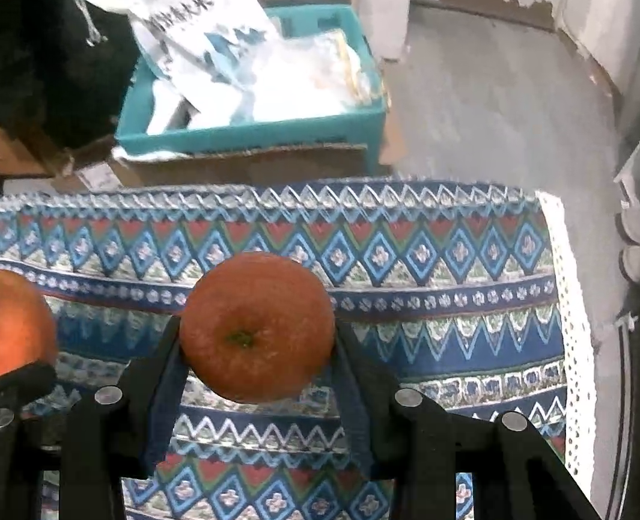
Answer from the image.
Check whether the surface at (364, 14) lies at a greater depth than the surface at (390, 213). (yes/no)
Yes
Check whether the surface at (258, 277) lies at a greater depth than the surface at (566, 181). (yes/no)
No
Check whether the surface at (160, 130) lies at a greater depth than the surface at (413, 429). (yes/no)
Yes
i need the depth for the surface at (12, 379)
Approx. 10.2 cm
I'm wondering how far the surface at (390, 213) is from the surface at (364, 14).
Approx. 81.8 cm
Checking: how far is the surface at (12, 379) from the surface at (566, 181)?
Approx. 109.3 cm
